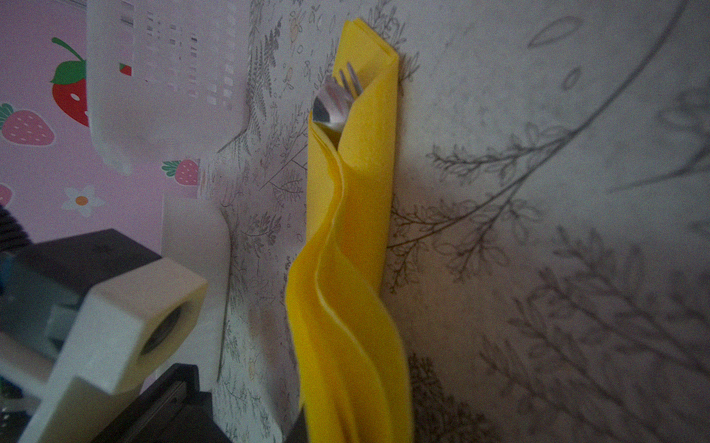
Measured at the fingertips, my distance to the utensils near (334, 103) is 0.09 metres.
